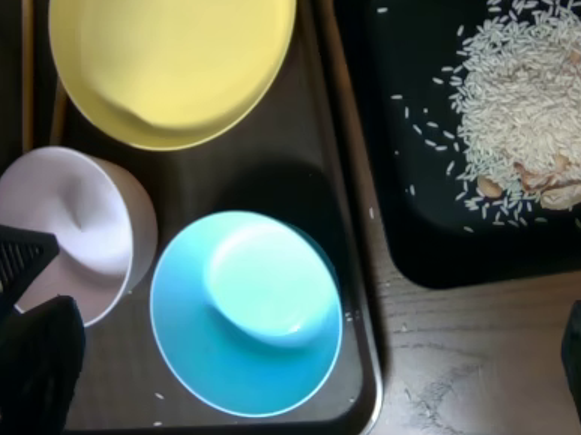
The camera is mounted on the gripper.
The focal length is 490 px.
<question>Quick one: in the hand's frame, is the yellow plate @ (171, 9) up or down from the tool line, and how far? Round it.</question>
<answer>The gripper's vertical error to the yellow plate @ (171, 9), expressed in its own frame, is 3cm up.</answer>
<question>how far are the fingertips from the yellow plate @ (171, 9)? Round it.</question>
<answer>The Euclidean distance from the gripper fingertips to the yellow plate @ (171, 9) is 30cm.</answer>
